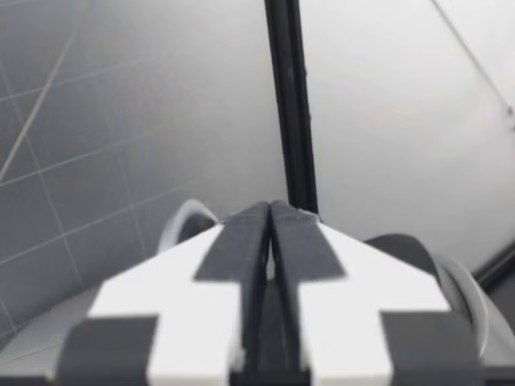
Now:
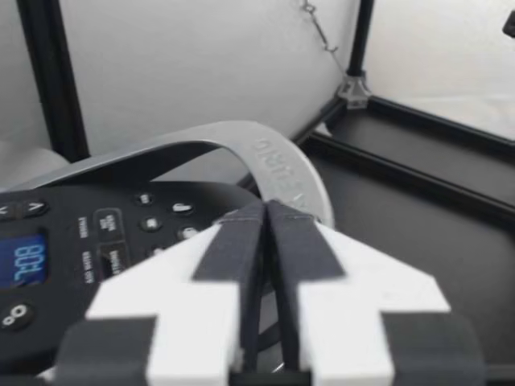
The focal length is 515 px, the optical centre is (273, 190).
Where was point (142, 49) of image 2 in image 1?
[371, 181]
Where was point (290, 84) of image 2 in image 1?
[502, 201]
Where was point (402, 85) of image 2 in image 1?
out of view
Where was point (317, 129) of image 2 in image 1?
out of view
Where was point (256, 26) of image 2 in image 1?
[469, 153]
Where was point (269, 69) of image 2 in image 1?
[482, 189]
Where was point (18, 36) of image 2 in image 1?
[283, 178]
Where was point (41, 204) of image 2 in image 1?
hidden
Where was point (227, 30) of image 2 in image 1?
[442, 160]
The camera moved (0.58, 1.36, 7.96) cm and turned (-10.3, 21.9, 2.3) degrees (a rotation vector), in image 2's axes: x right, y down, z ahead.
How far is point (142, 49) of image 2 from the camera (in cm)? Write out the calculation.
In image 1: (371, 181)
Lens distortion: small
Without the rotation = (371, 181) rotated by (10.3, -21.9, -2.3) degrees = (169, 86)
Shift in y = 86 - 49 = 37 px
Pixels from centre = 86 - 190 = -104 px
Depth = (focal length * move down - pixels from centre * move ahead) / shift = (515 * 1.36 - (-104) * 7.96) / 37 = (700.4 - (-827.84)) / 37 = 1528.24 / 37 = 41.3 cm
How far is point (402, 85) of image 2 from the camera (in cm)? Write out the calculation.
In image 1: out of view, so can't triangulate
Depth: about 78.6 cm
